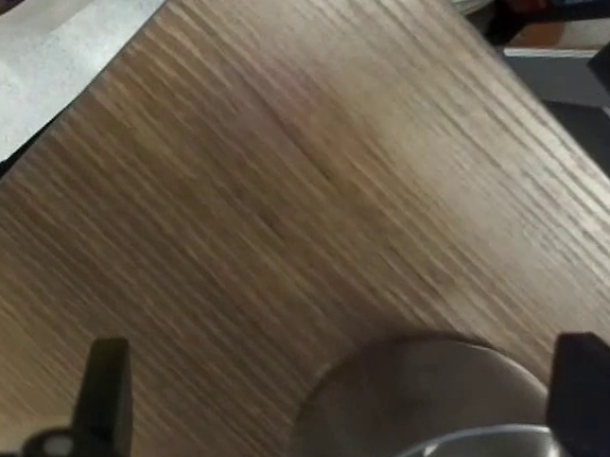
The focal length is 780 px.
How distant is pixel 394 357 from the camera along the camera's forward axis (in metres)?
0.242

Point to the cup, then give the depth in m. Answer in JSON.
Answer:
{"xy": [411, 399], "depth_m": 0.209}

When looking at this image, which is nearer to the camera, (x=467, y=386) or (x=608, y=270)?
(x=467, y=386)

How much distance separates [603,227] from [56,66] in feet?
2.508

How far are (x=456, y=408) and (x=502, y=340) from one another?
63 mm

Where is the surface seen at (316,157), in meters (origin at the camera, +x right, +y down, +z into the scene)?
(0.003, -0.021, 0.234)

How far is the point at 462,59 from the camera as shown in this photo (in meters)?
0.232

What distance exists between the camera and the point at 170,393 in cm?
24.7

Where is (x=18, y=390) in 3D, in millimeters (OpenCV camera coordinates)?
(-92, 52, 240)

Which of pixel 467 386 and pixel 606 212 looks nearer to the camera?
pixel 467 386

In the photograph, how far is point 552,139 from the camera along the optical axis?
0.241 meters

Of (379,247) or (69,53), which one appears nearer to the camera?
(379,247)

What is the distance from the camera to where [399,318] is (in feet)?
0.818

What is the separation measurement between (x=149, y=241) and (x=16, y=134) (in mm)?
739

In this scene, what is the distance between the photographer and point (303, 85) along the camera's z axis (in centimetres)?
22.8

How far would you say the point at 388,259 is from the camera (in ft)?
0.802

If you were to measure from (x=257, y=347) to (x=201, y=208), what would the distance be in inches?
1.92

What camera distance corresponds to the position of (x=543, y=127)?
0.240m
